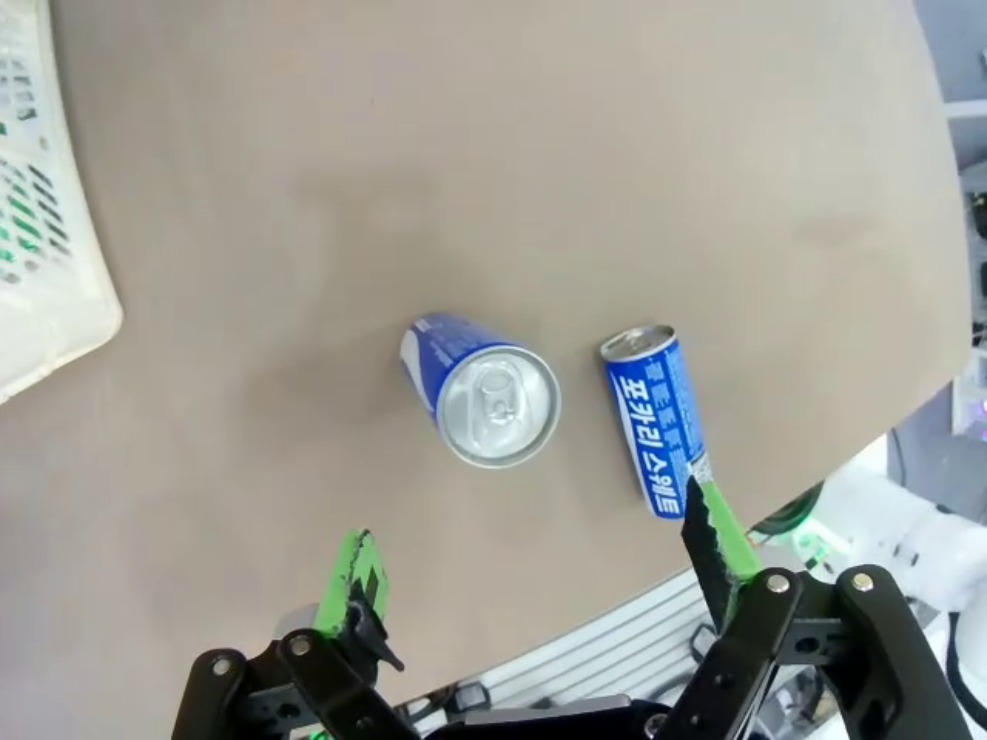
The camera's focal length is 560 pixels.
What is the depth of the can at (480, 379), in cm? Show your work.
Physical size ≈ 4.6 cm
Edge pixels: (448, 442), (502, 338)
Size in pixels = √((502 - 448)² + (442 - 338)²) = 117 px
Depth = focal length · physical size / size in pixels = 560 · 4.6 / 117 = 22.0 cm
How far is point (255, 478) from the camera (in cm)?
33.0
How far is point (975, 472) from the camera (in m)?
2.090
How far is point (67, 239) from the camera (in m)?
0.236
